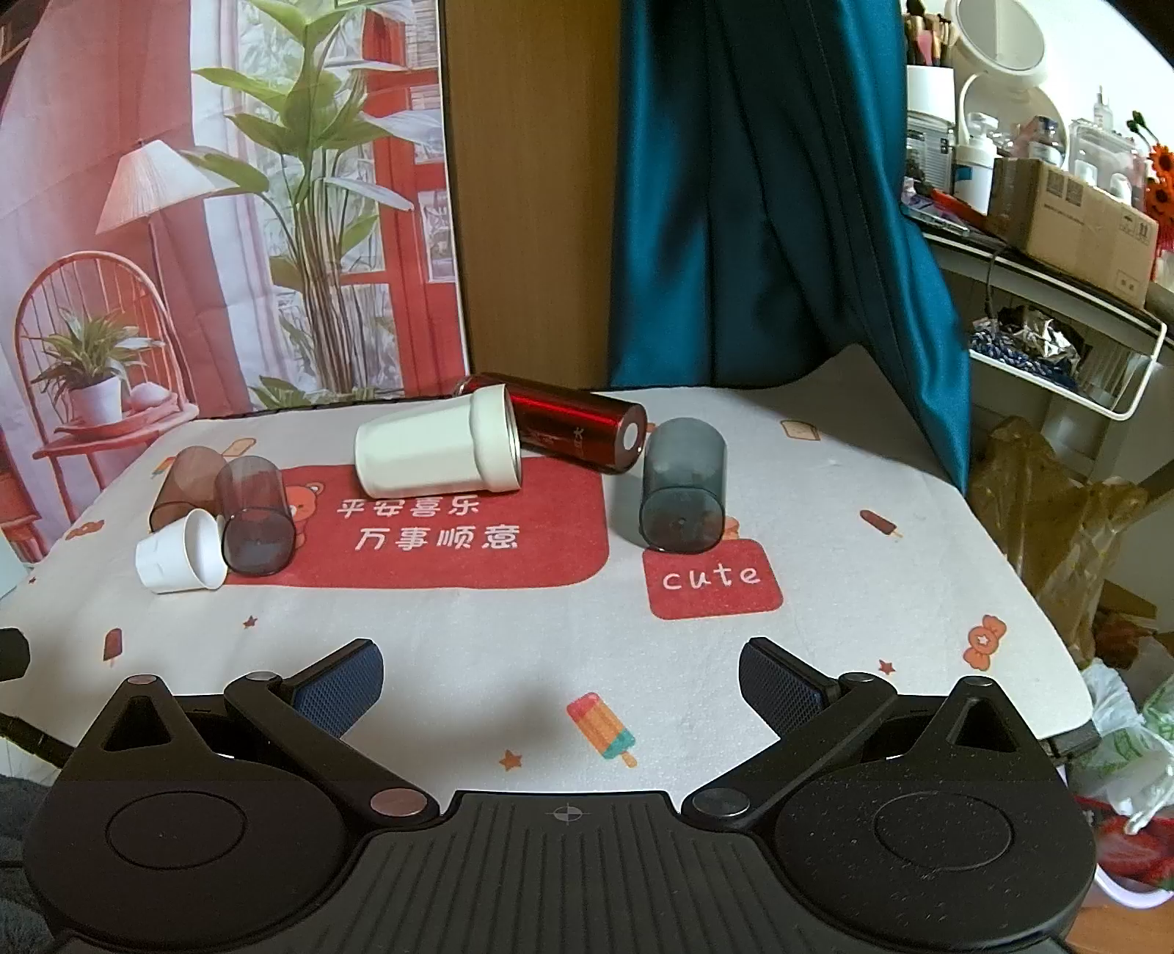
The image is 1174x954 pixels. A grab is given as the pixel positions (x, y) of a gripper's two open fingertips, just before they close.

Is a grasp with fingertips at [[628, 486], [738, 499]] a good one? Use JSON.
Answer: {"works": true}

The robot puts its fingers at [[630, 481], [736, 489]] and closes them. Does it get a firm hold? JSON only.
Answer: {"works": true}

